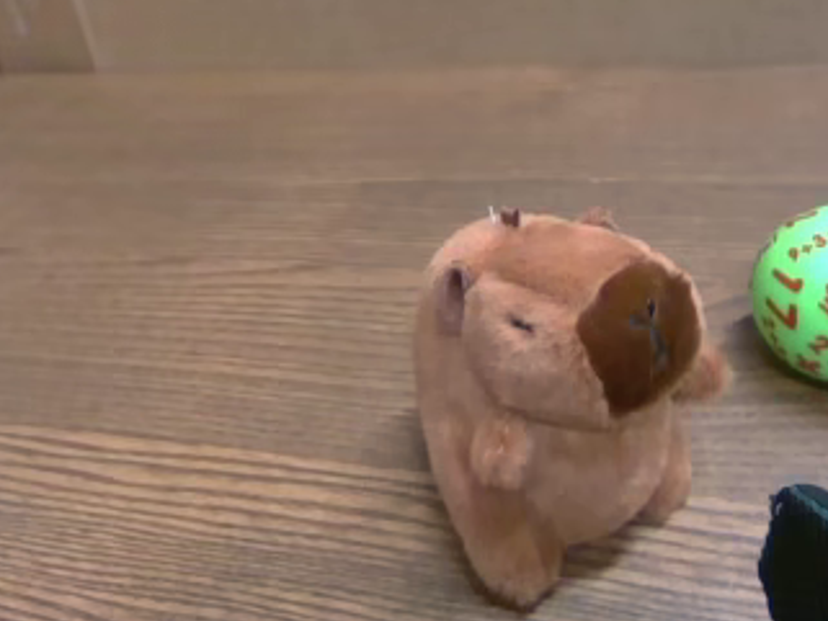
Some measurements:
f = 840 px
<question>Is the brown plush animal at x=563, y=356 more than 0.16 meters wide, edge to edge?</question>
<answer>no</answer>
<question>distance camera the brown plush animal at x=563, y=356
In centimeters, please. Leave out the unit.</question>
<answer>21.1</answer>
